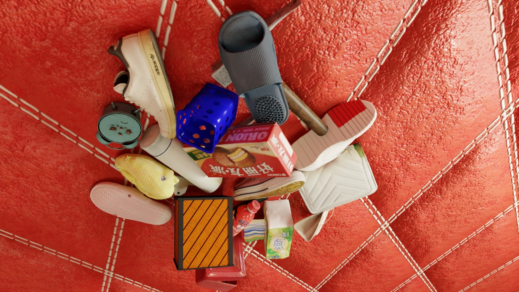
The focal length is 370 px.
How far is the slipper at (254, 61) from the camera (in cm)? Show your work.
Opposite edges: (238, 12), (263, 123)
True size across the line of sight: about 21.3 cm
Size in the image = sqrt((263 - 238)^2 + (123 - 12)^2) = 114 px
Distance = focal length * true size / size in the image = 370 * 21.3 / 114 = 69.1 cm
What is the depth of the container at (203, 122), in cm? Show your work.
Opposite edges: (225, 88), (187, 144)
True size across the line of sight: about 13.8 cm
Size in the image = sqrt((225 - 187)^2 + (144 - 88)^2) = 68 px
Distance = focal length * true size / size in the image = 370 * 13.8 / 68 = 75.1 cm
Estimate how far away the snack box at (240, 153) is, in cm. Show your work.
Opposite edges: (190, 156), (292, 147)
True size across the line of sight: about 22.7 cm
Size in the image = sqrt((292 - 190)^2 + (156 - 147)^2) = 102 px
Distance = focal length * true size / size in the image = 370 * 22.7 / 102 = 82.3 cm
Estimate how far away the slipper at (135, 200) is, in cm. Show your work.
Opposite edges: (90, 193), (172, 214)
True size across the line of sight: about 22.8 cm
Size in the image = sqrt((172 - 90)^2 + (214 - 193)^2) = 85 px
Distance = focal length * true size / size in the image = 370 * 22.8 / 85 = 99.2 cm
